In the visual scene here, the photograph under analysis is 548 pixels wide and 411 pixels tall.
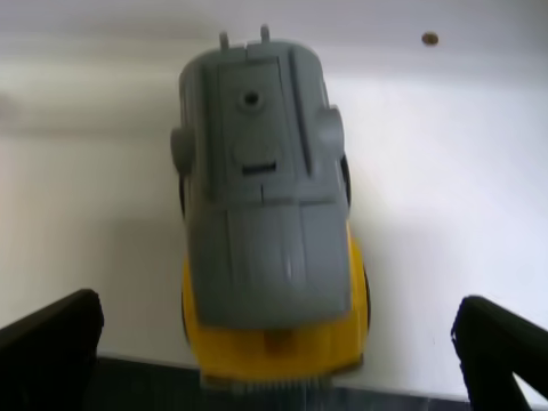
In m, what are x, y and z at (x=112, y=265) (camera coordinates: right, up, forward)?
(-0.069, -0.026, 0.154)

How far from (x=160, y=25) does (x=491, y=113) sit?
16.9 cm

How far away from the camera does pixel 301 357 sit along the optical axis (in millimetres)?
102

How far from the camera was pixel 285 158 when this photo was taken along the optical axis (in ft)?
0.306

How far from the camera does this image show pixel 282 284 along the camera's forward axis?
0.087m

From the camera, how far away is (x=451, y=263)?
154mm

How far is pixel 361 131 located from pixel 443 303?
8.1 centimetres

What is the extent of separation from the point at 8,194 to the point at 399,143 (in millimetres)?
181

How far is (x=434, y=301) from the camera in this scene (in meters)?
0.149

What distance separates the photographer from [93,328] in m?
0.095

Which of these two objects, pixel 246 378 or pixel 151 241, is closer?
pixel 246 378

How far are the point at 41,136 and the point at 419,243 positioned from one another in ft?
0.593

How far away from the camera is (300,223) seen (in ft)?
0.296

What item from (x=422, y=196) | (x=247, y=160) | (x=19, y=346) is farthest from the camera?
(x=422, y=196)

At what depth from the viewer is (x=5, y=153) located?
17.1 cm

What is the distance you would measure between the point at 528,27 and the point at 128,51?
20.0 centimetres

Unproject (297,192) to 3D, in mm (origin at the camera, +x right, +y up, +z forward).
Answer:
(6, 3, 92)

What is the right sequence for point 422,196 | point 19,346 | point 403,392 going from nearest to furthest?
point 19,346 < point 403,392 < point 422,196

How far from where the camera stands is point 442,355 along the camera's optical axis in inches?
5.63

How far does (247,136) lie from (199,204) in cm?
2.1

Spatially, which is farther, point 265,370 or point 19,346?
point 265,370

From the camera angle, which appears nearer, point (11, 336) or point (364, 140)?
point (11, 336)

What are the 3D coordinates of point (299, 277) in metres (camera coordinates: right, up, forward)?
(0.006, -0.017, 0.088)
